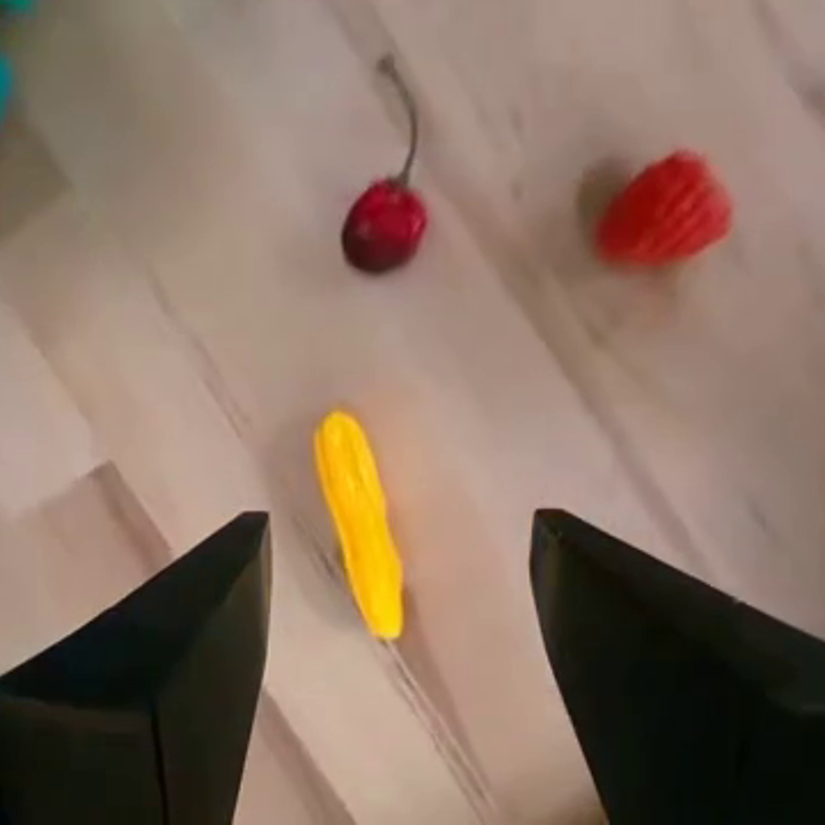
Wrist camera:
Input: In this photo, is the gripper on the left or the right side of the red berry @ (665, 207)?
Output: left
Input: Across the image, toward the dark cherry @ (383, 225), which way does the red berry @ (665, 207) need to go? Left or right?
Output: left
